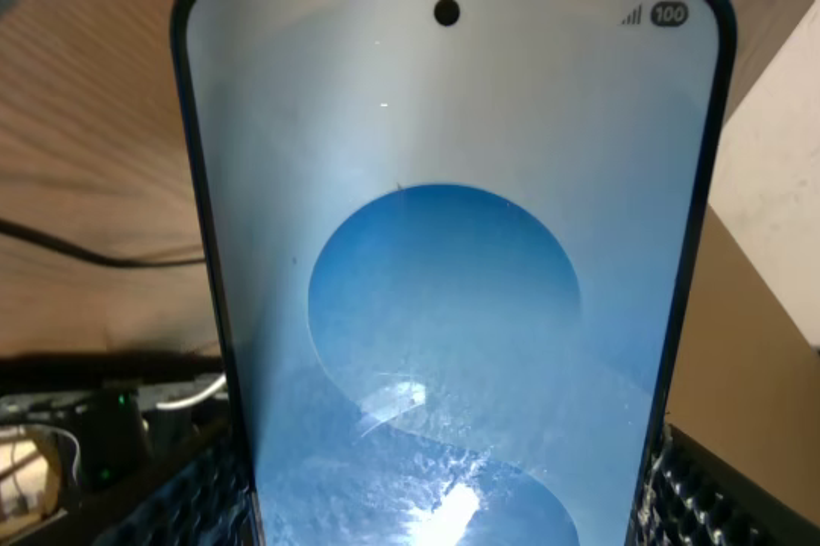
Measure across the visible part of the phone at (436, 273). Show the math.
Physical span ≈ 7.7 cm
Endpoints: (210, 273), (690, 273)
Span in pixels = 690 - 210 = 480 px
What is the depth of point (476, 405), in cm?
8.6
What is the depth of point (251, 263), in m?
0.079
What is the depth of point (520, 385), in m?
0.084
